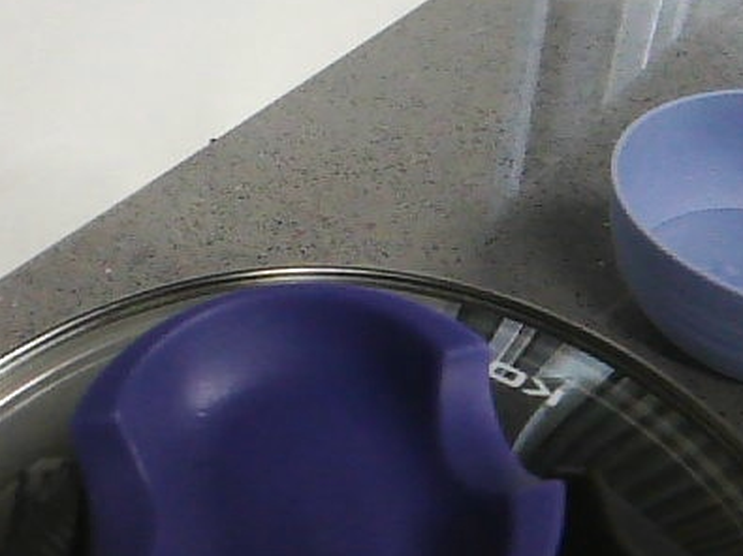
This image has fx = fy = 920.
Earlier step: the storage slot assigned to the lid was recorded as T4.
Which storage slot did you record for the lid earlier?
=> Slot T4
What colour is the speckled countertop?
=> Greyish brown
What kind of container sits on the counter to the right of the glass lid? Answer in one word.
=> Bowl
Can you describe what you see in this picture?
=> A dark purple-blue object with notched sides appears in front of a metal-rimmed glass lid, with a light blue bowl to the right on a speckled countertop and a white area at the upper left.
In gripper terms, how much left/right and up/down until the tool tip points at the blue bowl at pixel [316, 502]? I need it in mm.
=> 0 millimeters to the right / 4 millimeters up
